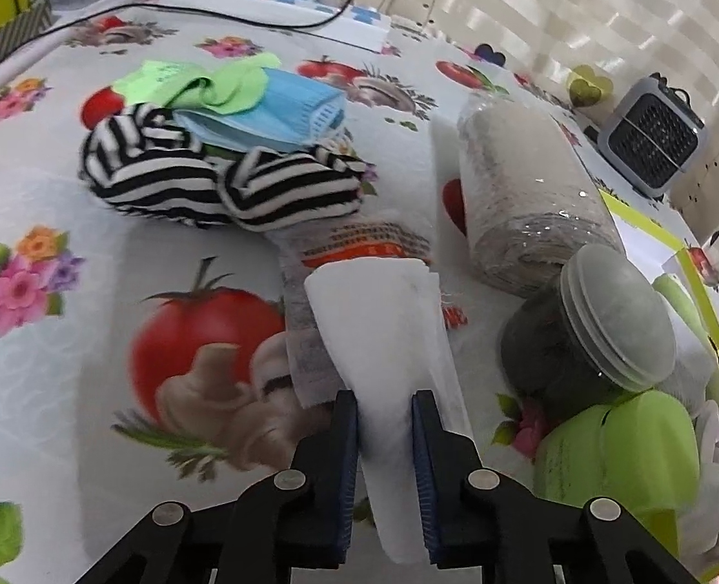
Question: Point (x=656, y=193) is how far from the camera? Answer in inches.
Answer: 16 in

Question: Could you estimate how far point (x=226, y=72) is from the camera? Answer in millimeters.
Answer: 190 mm

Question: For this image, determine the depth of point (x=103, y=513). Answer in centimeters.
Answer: 10 cm

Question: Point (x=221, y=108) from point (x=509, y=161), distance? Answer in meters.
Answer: 0.15 m

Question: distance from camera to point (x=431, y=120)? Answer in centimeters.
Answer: 29 cm

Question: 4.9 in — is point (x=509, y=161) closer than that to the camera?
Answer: No

